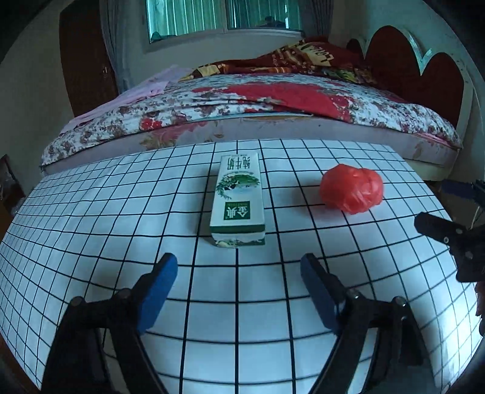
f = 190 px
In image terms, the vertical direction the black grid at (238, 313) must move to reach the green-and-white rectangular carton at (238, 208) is up.
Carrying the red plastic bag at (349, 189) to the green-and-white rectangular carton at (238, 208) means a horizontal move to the left in the frame.
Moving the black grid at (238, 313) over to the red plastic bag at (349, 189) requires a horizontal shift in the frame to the right.
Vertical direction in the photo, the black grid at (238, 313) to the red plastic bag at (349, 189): up.
